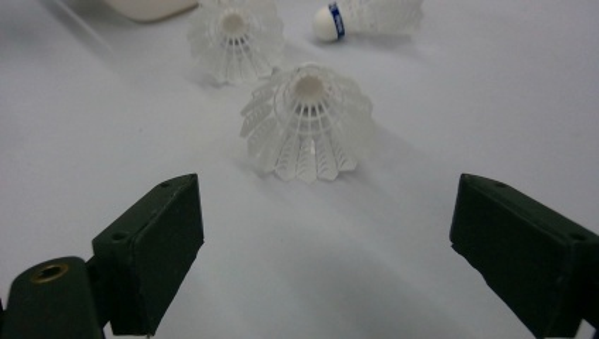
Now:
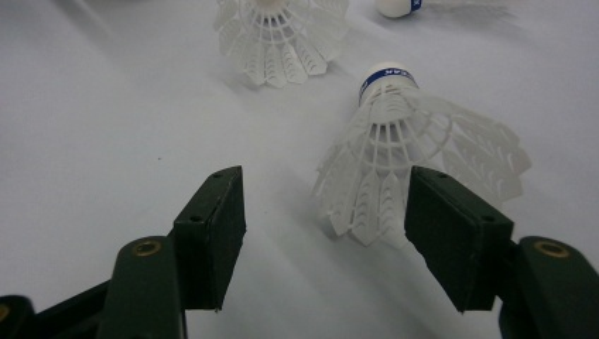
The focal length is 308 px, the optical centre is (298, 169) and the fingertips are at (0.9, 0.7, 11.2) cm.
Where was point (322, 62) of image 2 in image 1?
[269, 68]
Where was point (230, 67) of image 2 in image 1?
[201, 71]
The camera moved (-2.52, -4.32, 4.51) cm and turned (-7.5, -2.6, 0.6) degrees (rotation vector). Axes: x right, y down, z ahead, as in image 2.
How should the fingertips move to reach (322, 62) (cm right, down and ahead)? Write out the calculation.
Same point in image 1: (269, 68)
Lens distortion: small
Corrected for the turn = (269, 68) rotated by (7.5, 2.6, -0.6) degrees = (281, 22)
Parallax in x = 281 - 322 = -41 px
Pixels from centre = 281 - 298 = -17 px
Depth = (focal length * move right - pixels from centre * move ahead) / parallax = (308 * (-2.52) - (-17) * 4.51) / (-41) = (-776.16 - (-76.67)) / (-41) = -699.49 / (-41) = 17.1 cm
Right of the camera = (x - centre x) * depth / focal length = (322 - 298) * 17.1 / 308 = 1.3 cm
Down from the camera = (y - centre y) * depth / focal length = (62 - 169) * 17.1 / 308 = -5.9 cm
Offset = (right, down, depth) - fingertips = (1.3, -5.9, 17.1) - (0.9, 0.7, 11.2) = (0.4, -6.6, 5.9) cm
Between the fingers? no
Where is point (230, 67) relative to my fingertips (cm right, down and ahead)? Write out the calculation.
Same point in image 1: (201, 71)
Lens distortion: small
Corrected for the turn = (201, 71) rotated by (7.5, 2.6, -0.6) degrees = (210, 27)
Parallax in y = 27 - 67 = -40 px
Pixels from centre = 27 - 169 = -142 px
Depth = (focal length * move down - pixels from centre * move ahead) / parallax = (308 * (-4.32) - (-142) * 4.51) / (-40) = (-1330.56 - (-640.42)) / (-40) = -690.14 / (-40) = 17.3 cm
Right of the camera = (x - centre x) * depth / focal length = (230 - 298) * 17.3 / 308 = -3.8 cm
Down from the camera = (y - centre y) * depth / focal length = (67 - 169) * 17.3 / 308 = -5.7 cm
Offset = (right, down, depth) - fingertips = (-3.8, -5.7, 17.3) - (0.9, 0.7, 11.2) = (-4.7, -6.4, 6.1) cm
Between the fingers? no
